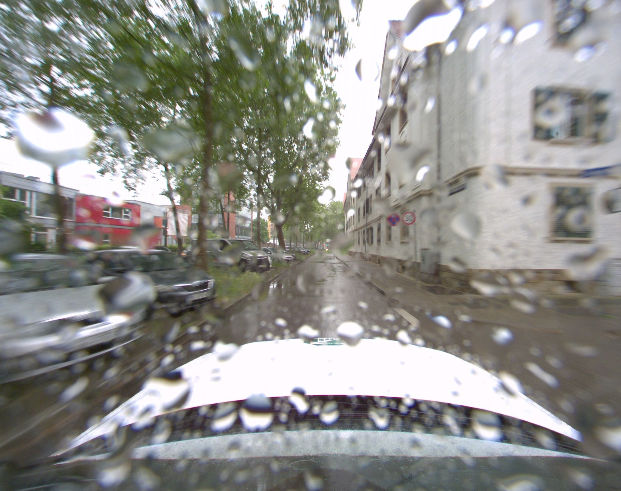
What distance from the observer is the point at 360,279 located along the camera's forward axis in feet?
35.9

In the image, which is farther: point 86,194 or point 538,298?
point 86,194

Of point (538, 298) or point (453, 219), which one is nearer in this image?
point (538, 298)

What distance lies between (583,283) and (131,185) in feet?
78.4

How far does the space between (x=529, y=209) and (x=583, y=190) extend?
6.78ft

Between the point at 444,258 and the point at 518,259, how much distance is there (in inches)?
85.0

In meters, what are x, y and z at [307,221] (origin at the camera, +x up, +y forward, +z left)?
(5.24, 53.76, 0.43)

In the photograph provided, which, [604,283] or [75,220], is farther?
[75,220]

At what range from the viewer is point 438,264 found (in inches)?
370

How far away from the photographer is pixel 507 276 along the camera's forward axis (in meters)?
7.14

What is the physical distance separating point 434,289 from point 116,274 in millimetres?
7735

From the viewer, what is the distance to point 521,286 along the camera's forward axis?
23.5 feet

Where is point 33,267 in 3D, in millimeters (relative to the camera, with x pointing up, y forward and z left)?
(-355, 4306, 4551)

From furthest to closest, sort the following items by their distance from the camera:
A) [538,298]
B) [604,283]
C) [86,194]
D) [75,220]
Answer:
[86,194]
[75,220]
[604,283]
[538,298]

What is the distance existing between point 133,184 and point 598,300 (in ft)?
77.5

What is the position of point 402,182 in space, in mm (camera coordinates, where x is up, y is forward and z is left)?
(3227, 12749, -4835)

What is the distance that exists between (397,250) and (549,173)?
745 centimetres

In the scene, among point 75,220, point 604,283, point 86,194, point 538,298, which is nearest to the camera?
point 538,298

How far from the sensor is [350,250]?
1587 inches

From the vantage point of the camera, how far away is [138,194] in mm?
17891

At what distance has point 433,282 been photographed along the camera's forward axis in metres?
9.17

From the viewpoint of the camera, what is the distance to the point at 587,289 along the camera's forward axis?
7268mm

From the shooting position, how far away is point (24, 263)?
15.4ft
